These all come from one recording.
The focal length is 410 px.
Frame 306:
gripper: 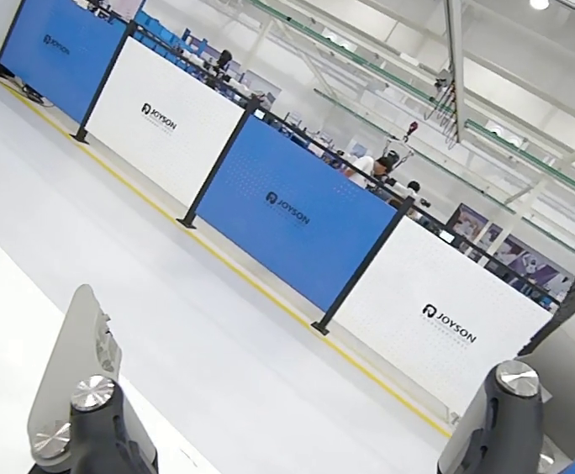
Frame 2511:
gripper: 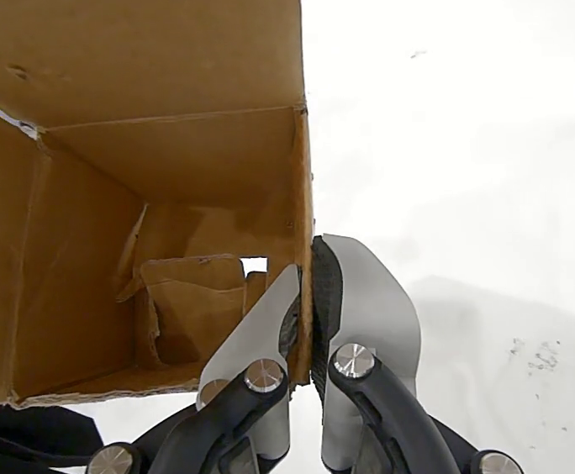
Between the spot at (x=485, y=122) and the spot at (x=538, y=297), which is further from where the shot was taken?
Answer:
The spot at (x=485, y=122) is more distant.
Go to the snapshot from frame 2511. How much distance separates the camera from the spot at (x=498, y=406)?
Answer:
0.20 meters or so.
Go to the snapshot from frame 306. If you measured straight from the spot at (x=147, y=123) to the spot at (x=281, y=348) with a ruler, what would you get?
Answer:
About 2.14 meters.
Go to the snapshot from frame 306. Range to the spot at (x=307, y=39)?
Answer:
Depth: 5.55 meters.
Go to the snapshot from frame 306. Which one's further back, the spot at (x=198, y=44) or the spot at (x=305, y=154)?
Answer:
The spot at (x=198, y=44), by depth.
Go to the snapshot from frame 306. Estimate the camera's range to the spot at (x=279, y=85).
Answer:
About 5.72 meters from the camera.
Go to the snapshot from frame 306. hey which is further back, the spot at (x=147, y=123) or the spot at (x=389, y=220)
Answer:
The more distant is the spot at (x=147, y=123).
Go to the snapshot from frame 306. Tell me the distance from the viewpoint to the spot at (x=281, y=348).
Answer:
Looks like 2.30 meters.
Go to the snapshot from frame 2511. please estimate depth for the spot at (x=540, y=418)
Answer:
About 0.19 meters from the camera.
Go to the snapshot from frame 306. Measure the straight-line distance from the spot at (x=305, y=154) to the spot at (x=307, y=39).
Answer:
roughly 3.24 meters
